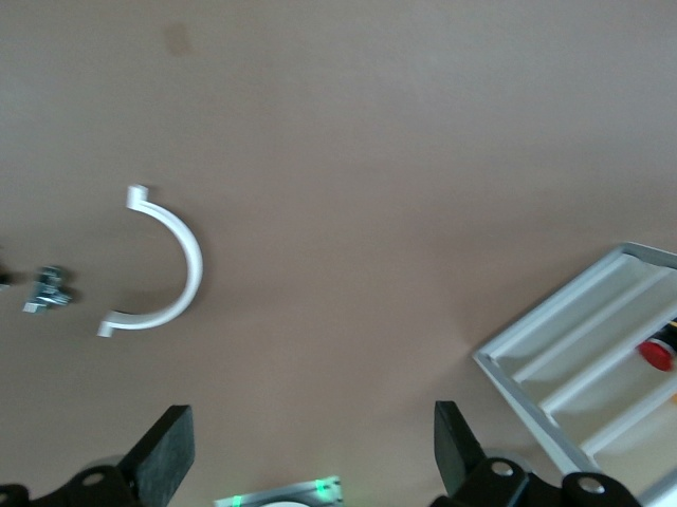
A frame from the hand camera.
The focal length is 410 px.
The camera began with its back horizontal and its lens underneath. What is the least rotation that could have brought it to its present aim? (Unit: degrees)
19°

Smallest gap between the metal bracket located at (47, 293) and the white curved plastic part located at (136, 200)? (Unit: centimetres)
4.1 cm

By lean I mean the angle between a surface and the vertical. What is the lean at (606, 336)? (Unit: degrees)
10°

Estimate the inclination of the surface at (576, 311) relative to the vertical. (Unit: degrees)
44°

